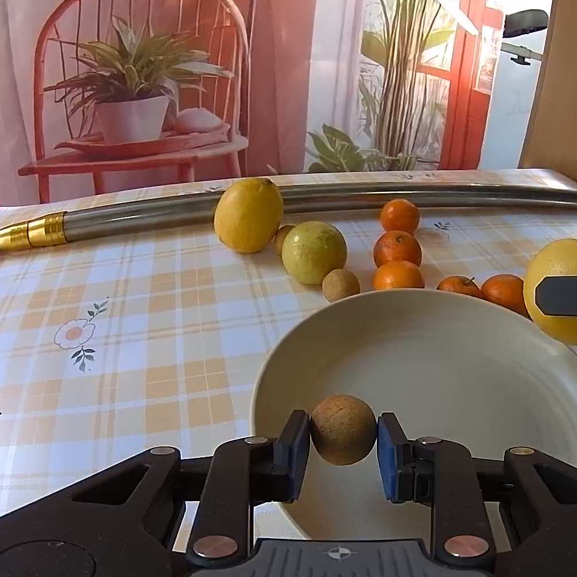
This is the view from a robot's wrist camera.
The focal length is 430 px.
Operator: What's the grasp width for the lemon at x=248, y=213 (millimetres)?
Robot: approx. 51 millimetres
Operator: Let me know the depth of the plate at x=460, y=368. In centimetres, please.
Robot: approx. 25.2 centimetres
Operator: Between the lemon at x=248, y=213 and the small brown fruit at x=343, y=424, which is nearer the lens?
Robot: the small brown fruit
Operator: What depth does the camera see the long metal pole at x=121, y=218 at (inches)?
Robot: approx. 13.8 inches
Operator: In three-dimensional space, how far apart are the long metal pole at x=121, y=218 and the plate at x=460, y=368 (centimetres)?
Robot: approx. 31.8 centimetres
